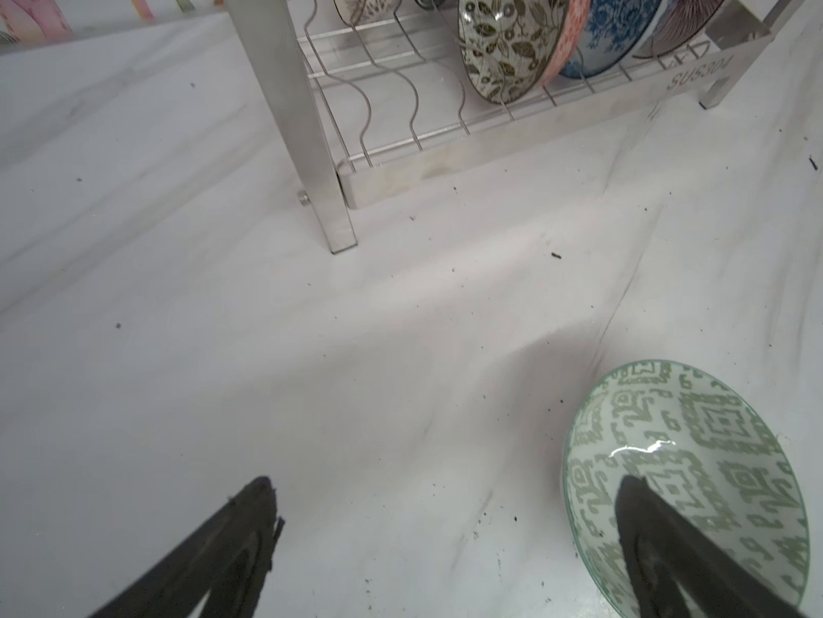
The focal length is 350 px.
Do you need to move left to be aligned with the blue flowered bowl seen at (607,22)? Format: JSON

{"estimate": false}

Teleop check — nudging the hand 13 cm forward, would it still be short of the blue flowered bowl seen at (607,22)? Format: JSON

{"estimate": true}

